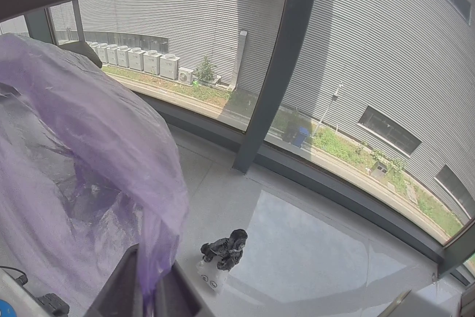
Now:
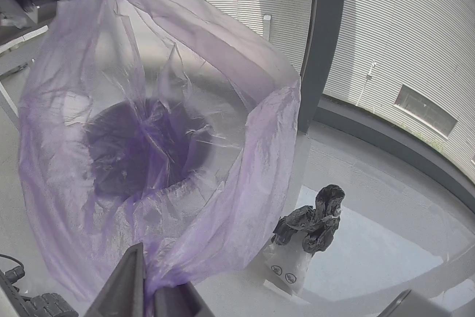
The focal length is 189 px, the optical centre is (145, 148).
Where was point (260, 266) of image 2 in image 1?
[194, 274]
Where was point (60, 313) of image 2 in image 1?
[59, 306]
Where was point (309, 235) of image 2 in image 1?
[221, 259]
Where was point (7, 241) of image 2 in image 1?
[3, 253]
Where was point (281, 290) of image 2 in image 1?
[208, 291]
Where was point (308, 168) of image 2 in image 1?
[240, 204]
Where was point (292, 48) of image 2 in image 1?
[244, 104]
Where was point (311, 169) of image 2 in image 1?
[243, 205]
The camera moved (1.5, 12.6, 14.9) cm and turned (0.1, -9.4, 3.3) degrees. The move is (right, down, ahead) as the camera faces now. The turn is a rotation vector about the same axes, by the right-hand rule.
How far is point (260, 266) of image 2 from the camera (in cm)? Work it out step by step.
Same point in image 1: (194, 274)
Lens distortion: too large to triangulate
Estimated depth ≈ 29.7 cm
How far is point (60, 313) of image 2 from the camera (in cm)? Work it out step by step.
Same point in image 1: (59, 306)
Lens distortion: too large to triangulate
Estimated depth ≈ 23.6 cm
